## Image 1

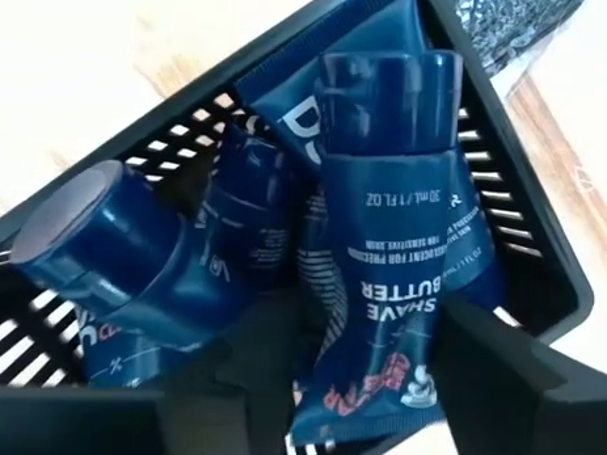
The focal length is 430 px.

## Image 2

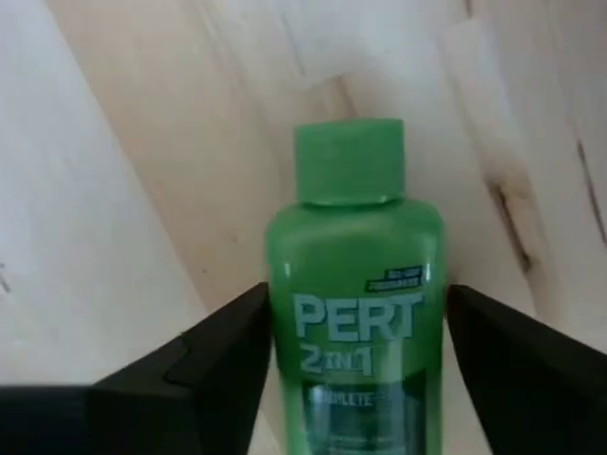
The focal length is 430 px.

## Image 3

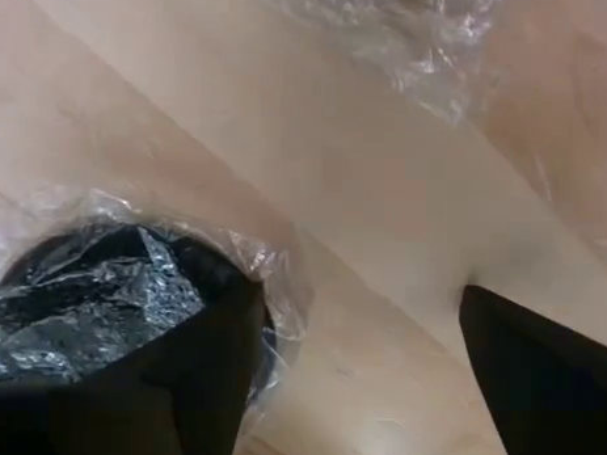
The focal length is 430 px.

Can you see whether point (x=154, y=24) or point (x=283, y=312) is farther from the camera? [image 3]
The farther one is point (x=283, y=312).

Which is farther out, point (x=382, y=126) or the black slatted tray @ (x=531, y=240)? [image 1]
Probably the black slatted tray @ (x=531, y=240).

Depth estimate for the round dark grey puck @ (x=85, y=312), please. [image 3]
The depth is 11.0 cm.

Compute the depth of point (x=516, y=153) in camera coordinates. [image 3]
It's about 9.1 cm away.

